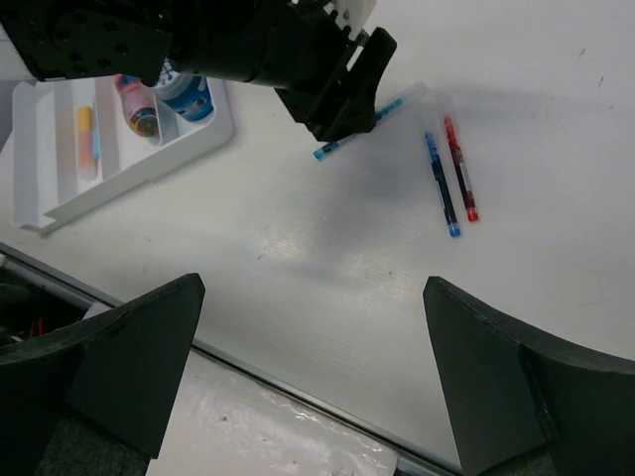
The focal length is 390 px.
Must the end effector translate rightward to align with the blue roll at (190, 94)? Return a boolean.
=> False
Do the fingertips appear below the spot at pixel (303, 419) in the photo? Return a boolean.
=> False
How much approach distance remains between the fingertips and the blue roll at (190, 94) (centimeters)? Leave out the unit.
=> 35
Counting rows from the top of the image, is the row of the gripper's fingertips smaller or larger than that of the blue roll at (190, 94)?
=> Larger
